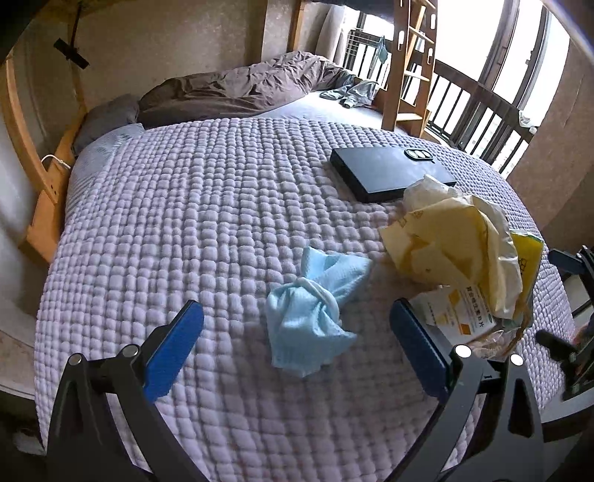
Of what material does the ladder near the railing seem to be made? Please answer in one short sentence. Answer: The ladder seems to be made of wood.
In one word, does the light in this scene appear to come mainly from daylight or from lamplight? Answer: Daylight
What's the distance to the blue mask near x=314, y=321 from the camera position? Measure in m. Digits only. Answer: 0.112
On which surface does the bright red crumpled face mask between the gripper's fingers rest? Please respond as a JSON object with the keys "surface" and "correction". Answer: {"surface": "a pale purple-grey quilted cover", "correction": "The crumpled face mask is light blue, not bright red."}
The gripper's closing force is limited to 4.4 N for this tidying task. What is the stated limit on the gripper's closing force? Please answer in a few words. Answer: A limit of 4.4 N
